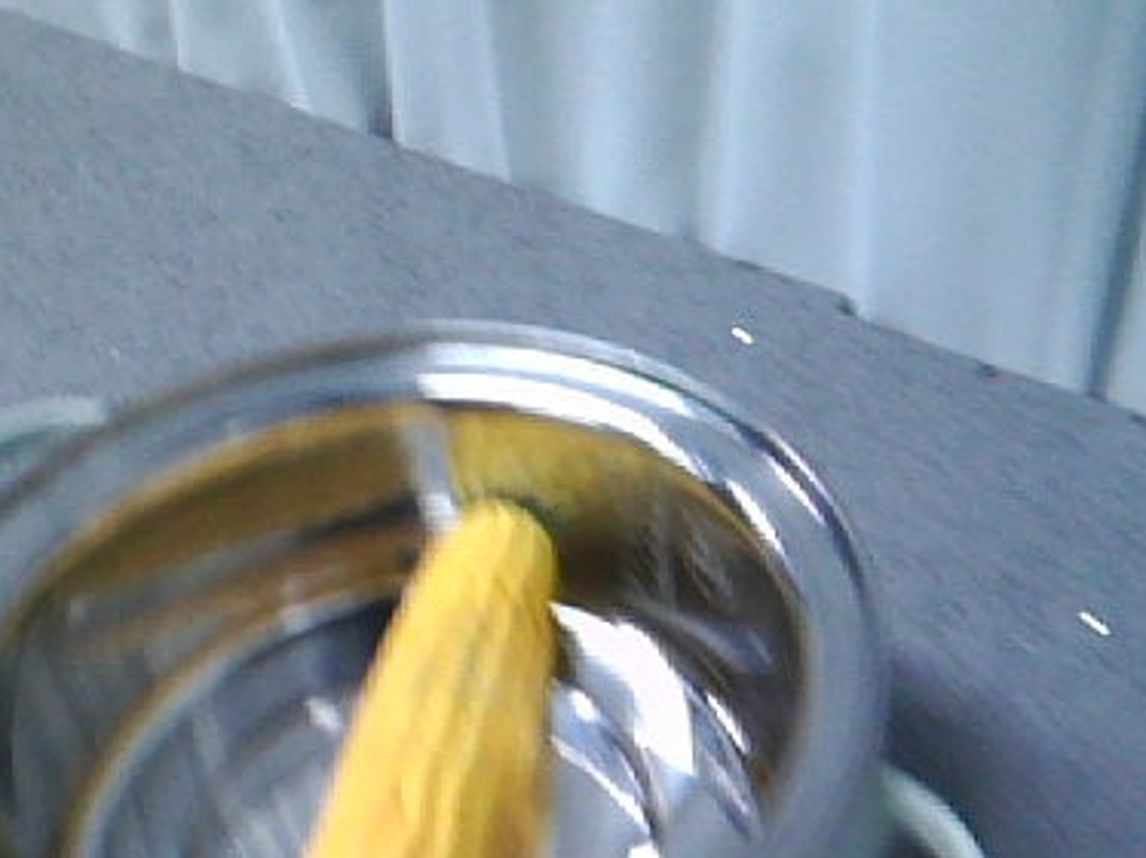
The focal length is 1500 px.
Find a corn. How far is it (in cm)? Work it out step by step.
Position in the image: (433, 819)
Edges: (354, 721), (546, 785)
Size in pixels = sqrt((546 - 354)^2 + (785 - 721)^2) = 202 px
Real size ≈ 5.3 cm
Distance = focal length * real size / size in pixels = 1500 * 5.3 / 202 = 39.4 cm
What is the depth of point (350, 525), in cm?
45.2
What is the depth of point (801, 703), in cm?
34.3
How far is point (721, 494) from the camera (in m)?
0.391
